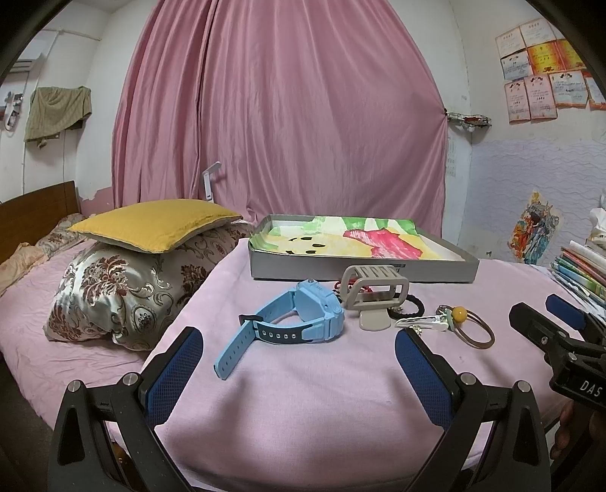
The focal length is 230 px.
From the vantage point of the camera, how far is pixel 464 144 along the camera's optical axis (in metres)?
1.158

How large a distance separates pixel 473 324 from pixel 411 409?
0.150 metres

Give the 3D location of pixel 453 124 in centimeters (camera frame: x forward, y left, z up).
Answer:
(111.2, -105.4, 95.2)

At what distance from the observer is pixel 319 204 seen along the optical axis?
1.389 m

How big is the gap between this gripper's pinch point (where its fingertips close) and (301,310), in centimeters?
7.2

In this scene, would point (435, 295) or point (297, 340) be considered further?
point (435, 295)

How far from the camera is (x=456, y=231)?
4.569 ft

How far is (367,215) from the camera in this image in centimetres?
138.0

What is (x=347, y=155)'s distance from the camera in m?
1.238

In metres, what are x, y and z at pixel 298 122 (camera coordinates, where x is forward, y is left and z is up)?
(1.191, 0.004, 0.832)

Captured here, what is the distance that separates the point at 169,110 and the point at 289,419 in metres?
1.770

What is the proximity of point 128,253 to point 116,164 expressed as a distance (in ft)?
4.992

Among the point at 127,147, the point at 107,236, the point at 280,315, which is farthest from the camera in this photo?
the point at 127,147

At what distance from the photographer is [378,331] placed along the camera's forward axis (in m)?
0.197

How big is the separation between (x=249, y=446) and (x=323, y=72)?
5.106ft

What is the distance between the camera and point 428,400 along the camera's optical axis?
0.072 metres

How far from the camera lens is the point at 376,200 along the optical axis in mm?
1336

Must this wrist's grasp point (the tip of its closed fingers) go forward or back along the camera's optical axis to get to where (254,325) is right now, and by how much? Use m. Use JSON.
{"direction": "forward", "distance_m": 0.043}

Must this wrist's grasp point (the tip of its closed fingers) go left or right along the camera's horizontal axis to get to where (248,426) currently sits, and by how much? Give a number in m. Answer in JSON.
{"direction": "left", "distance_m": 0.029}

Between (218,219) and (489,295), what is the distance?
784 millimetres

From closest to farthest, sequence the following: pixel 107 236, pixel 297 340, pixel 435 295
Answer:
pixel 297 340 → pixel 435 295 → pixel 107 236

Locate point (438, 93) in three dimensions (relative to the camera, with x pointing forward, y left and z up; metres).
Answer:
(1.010, -0.914, 1.117)

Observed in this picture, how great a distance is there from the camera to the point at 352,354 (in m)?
0.170

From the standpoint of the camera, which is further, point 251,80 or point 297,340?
point 251,80

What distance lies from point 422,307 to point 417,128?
1.396 m

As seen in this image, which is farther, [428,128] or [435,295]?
[428,128]

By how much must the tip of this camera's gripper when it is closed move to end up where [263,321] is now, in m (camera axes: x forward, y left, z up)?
(0.042, 0.027, -0.009)
